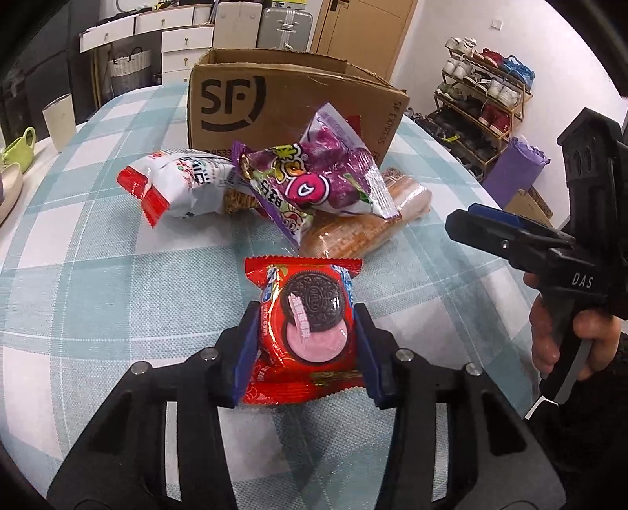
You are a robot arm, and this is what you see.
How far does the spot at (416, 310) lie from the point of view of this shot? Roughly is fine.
0.18 metres.
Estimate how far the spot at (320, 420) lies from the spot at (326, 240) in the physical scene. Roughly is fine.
0.12 metres.
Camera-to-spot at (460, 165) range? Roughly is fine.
0.44 metres.
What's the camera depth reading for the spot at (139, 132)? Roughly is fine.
0.27 metres.
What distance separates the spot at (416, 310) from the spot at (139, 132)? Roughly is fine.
0.42 metres.
